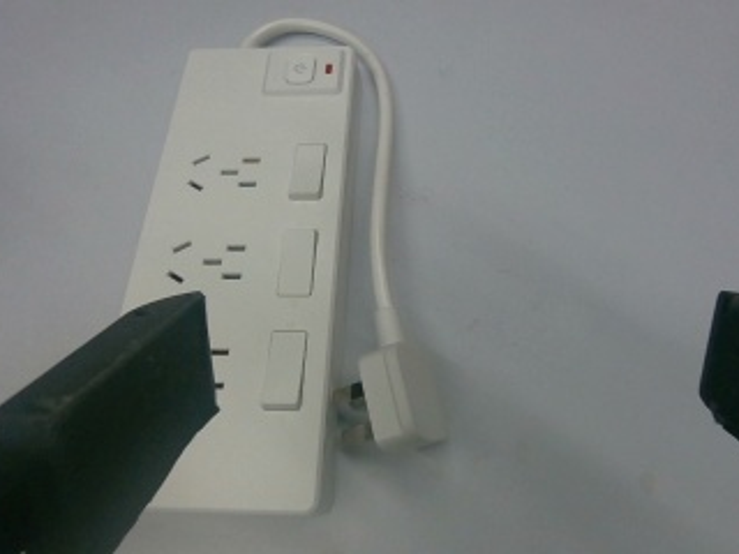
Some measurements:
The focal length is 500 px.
Question: Does the camera see the white plug located at (400, 400) from a shorter distance than the point at (220, 135)? Answer yes or no.
Answer: Yes.

Question: Estimate depth: the point at (573, 208).
Answer: 23.0 cm.

Question: How far is the point at (504, 24) from me, looking through this camera?
Answer: 28.1 cm.

Question: Which has the larger distance to the camera, the point at (139, 188) or the point at (386, 499)?
Answer: The point at (139, 188).

Question: Measure the white plug located at (400, 400) to the point at (56, 70), straight line.
Answer: 28.2 cm.

Question: Give me the range from the camera to the point at (56, 70).
Answer: 30.2 cm.

Question: So how far away from us is the point at (308, 211) in this picture?
Answer: 21.7 cm.

Question: I need the actual distance from the point at (308, 211) to the point at (573, 208), not the on-screen one.
Answer: 12.3 cm.

